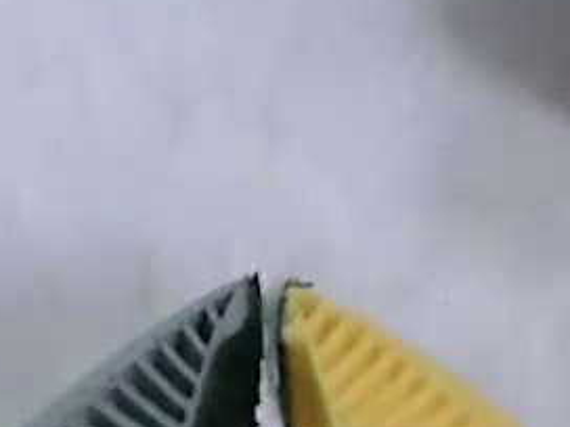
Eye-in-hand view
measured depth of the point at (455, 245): 19.9 cm
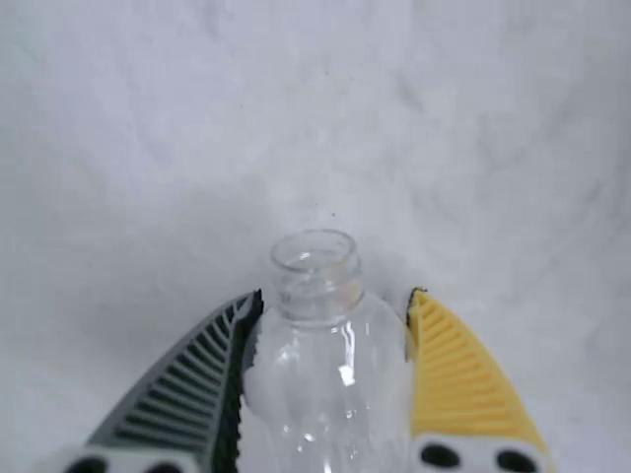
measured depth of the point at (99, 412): 15.6 cm
